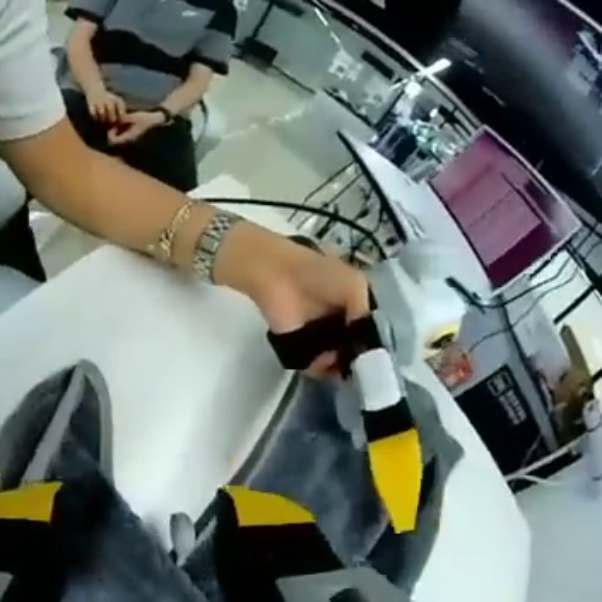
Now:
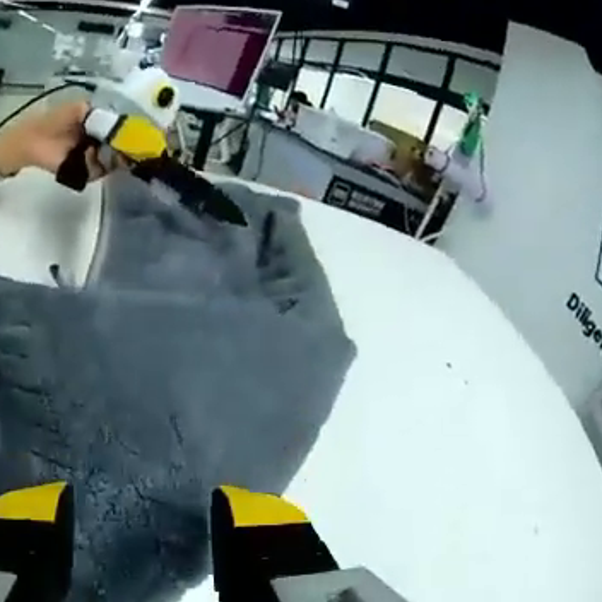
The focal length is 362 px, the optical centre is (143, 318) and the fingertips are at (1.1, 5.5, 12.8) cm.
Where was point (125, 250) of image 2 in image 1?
[283, 464]
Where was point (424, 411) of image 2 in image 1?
out of view
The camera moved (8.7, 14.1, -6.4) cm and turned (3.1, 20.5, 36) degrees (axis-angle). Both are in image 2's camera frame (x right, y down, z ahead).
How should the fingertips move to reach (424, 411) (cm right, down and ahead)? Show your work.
In image 1: out of view, so can't triangulate
Depth by eye ≈ 24.3 cm
Right of the camera ≈ 25.2 cm
Down from the camera ≈ 8.3 cm
Offset = (right, down, depth) − fingertips = (25.2, 8.3, 24.3) − (1.1, 5.5, 12.8) = (24.1, 2.8, 11.5) cm
Is that point where the fingertips would close? no
